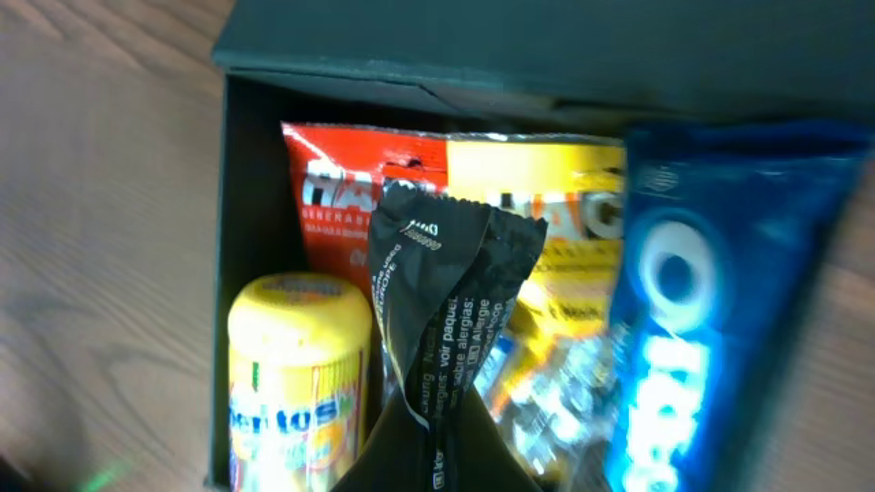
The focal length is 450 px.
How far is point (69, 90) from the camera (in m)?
0.298
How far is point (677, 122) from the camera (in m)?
0.122
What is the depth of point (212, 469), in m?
0.192
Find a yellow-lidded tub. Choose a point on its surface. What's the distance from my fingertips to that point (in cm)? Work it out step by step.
Where the fingertips would meet: at (432, 406), depth ~ 9.5 cm
Yellow-lidded tub: at (298, 319), depth ~ 16.1 cm
Ahead = object depth - fingertip depth = 16.1 - 9.5 = 6.6 cm
Right of the fingertips ~ -4.9 cm
Down from the fingertips ~ -0.7 cm
Total distance = sqrt(ahead**2 + right**2 + down**2) = sqrt(6.6**2 + (-4.9)**2 + (-0.7)**2) = 8.2 cm
